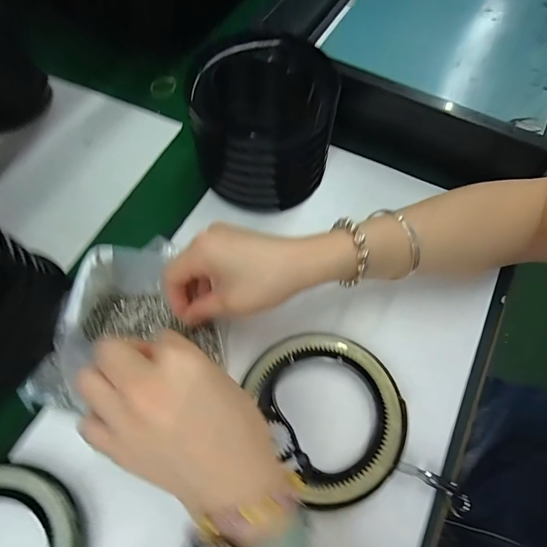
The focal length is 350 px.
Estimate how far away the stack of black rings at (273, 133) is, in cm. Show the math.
Edge pixels: (264, 32), (264, 211)
True size ≈ 17.6 cm
Size in pixels = 211 − 32 = 179 px
Depth = focal length × true size ÷ size in pixels = 350 × 17.6 ÷ 179 = 34.4 cm
